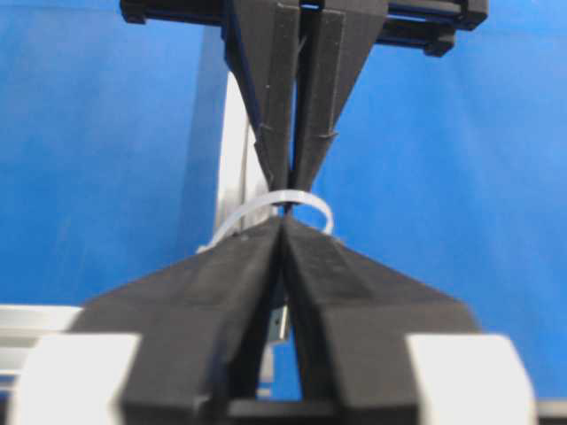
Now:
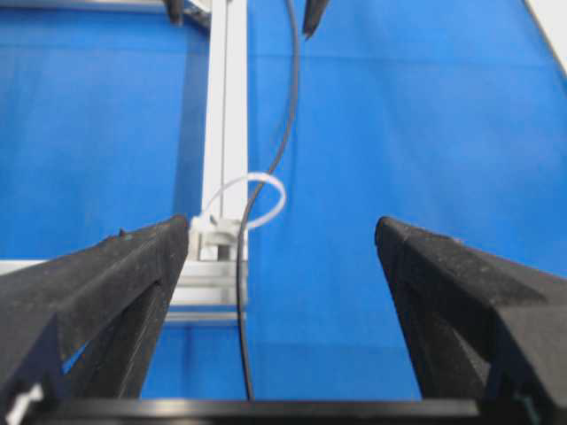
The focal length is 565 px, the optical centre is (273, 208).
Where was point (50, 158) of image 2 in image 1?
[20, 154]
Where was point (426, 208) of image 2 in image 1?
[522, 232]
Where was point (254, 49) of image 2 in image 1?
hidden
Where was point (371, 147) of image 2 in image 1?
[444, 145]
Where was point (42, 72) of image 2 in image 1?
[20, 42]
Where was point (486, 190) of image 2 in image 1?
out of view
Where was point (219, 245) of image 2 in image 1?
hidden
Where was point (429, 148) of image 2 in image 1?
[521, 148]
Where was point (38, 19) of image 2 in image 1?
out of view
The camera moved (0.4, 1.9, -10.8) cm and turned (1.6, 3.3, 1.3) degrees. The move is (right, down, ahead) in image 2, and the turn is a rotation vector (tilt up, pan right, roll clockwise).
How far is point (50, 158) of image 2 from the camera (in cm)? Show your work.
In image 1: (20, 154)
Lens distortion: small
With the camera's turn undone = (20, 154) rotated by (-1.6, -3.3, -1.3) degrees = (-21, 175)
Disparity in x = -21 - 50 = -71 px
Pixels from centre = -21 - 273 = -294 px
Depth = (focal length · move right - pixels from centre · move ahead) / disparity = (565 · 0.4 - (-294) · (-10.8)) / (-71) = (226 - 3175.2) / (-71) = -2949.2 / (-71) = 41.5 cm
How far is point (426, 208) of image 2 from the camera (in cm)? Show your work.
In image 1: (522, 232)
Lens distortion: small
With the camera's turn undone = (522, 232) rotated by (-1.6, -3.3, -1.3) degrees = (485, 242)
Disparity in x = 485 - 426 = 59 px
Pixels from centre = 485 - 273 = 212 px
Depth = (focal length · move right - pixels from centre · move ahead) / disparity = (565 · 0.4 - 212 · (-10.8)) / 59 = (226 - (-2289.6)) / 59 = 2515.6 / 59 = 42.6 cm
